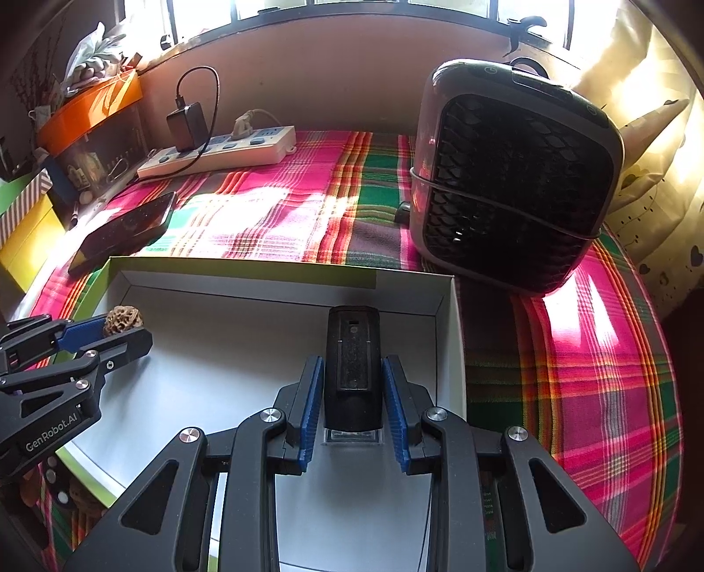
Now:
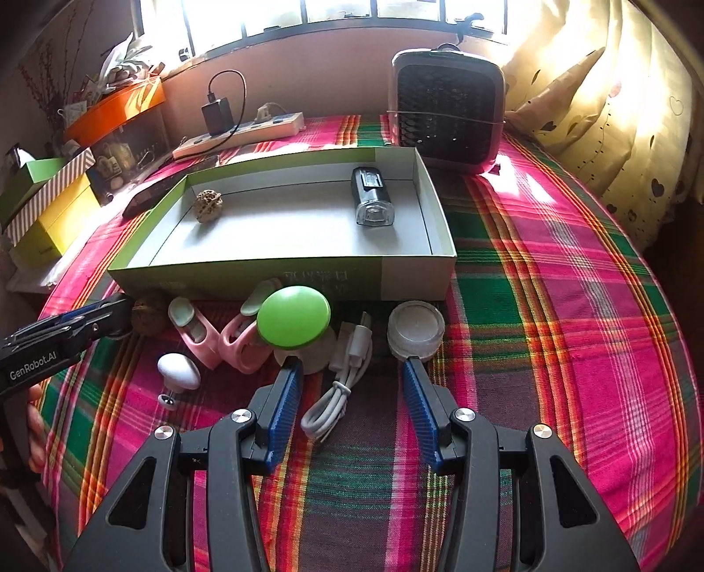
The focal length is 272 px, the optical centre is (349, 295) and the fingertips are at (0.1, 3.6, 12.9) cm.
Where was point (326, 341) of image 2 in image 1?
out of view
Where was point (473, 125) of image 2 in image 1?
[553, 235]
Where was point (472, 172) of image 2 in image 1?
[528, 295]
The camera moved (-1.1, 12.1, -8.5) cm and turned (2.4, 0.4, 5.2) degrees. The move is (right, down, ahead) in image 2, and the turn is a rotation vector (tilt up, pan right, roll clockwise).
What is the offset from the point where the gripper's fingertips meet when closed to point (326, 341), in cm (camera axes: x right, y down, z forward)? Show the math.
Same point in image 1: out of view, so can't triangulate
Depth by eye ≈ 13.2 cm
Right of the camera = (x − centre x) × depth ÷ focal length = (326 − 349) × 13.2 ÷ 272 = -1.1 cm
Down from the camera = (y − centre y) × depth ÷ focal length = (341 − 295) × 13.2 ÷ 272 = 2.2 cm
From the fingertips = (right, down, depth) − fingertips = (-1.1, 2.2, 13.2) − (0.1, 3.6, 12.9) = (-1.2, -1.4, 0.3) cm
Would closing now pinch that exact spot? maybe
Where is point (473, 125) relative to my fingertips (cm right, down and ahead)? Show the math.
Same point in image 1: (553, 235)
Lens distortion: too large to triangulate
Depth by eye ≈ 19.7 cm
Right of the camera ≈ 11.5 cm
Down from the camera ≈ -15.8 cm
From the fingertips = (right, down, depth) − fingertips = (11.5, -15.8, 19.7) − (0.1, 3.6, 12.9) = (11.4, -19.4, 6.8) cm
Would closing now pinch that exact spot? no
